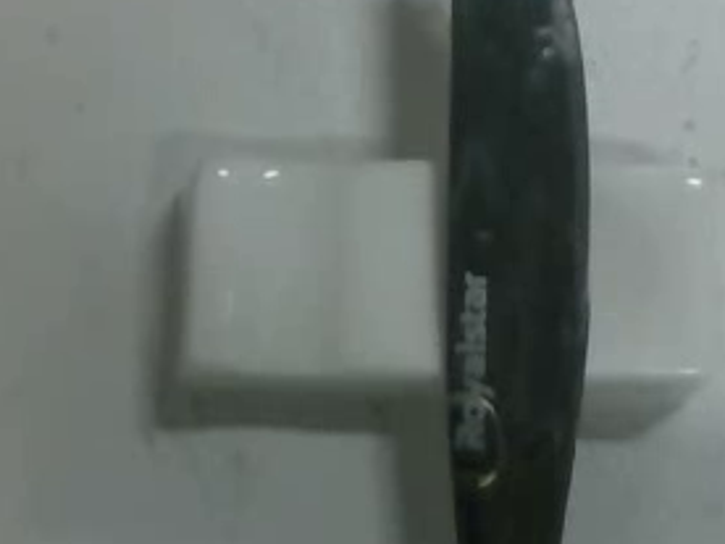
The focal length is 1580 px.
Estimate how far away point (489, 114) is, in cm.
21.6
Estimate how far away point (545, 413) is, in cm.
21.5
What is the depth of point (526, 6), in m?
0.215
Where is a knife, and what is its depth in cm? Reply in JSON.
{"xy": [516, 303], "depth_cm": 21.5}
